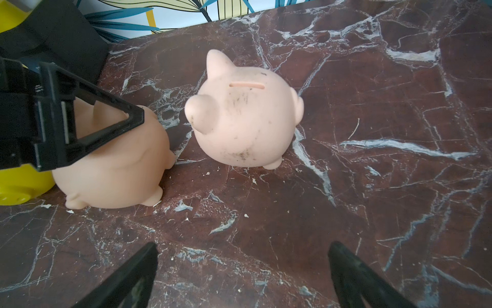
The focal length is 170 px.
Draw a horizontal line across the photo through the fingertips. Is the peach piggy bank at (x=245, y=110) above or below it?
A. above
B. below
A
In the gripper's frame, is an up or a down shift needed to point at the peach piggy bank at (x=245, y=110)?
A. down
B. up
B
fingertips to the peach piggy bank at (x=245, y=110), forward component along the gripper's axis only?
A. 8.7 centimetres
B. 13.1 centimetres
A
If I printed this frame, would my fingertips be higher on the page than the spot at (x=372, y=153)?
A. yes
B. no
B
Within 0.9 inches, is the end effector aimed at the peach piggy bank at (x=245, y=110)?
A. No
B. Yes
A
